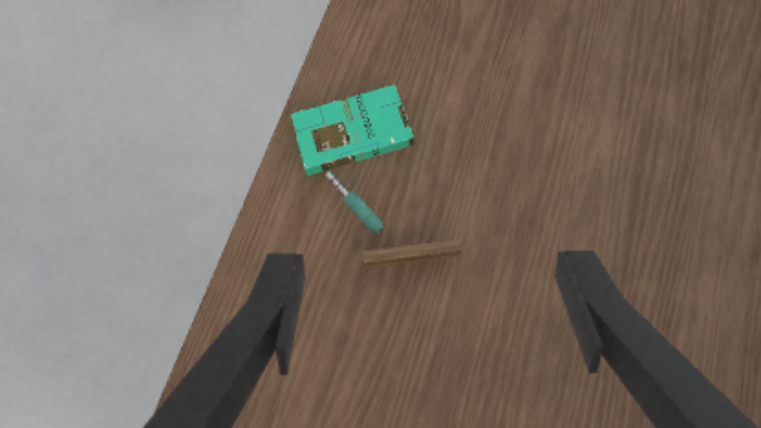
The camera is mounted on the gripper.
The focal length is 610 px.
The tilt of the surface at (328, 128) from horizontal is 0°.
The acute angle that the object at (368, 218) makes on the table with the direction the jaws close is 49°.
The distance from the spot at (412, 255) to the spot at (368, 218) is 5.1 centimetres.
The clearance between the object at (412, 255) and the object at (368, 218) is 1.8 centimetres.
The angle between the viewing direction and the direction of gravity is 19°.
